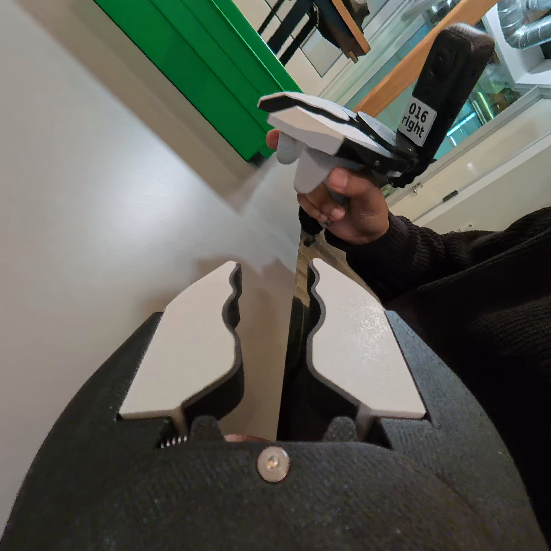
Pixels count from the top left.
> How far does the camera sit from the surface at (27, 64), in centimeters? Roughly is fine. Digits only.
20
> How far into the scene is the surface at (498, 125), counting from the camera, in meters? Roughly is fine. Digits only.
3.16
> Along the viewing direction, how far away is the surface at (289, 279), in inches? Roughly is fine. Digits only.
12
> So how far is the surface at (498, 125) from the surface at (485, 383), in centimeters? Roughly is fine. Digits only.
426
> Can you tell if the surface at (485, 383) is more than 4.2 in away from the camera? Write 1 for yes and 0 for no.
1
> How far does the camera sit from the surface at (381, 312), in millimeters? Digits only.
91
